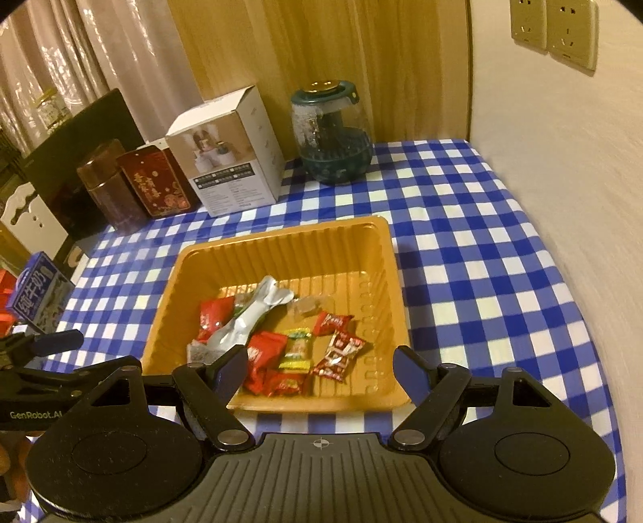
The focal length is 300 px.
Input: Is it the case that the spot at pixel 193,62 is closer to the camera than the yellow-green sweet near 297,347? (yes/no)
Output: no
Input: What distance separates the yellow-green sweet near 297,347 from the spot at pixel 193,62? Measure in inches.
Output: 20 inches
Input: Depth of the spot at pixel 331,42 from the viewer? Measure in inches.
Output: 15 inches
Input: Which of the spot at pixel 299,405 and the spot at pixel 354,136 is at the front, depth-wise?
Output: the spot at pixel 299,405
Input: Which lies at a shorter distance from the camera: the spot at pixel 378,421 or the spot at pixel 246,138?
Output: the spot at pixel 378,421
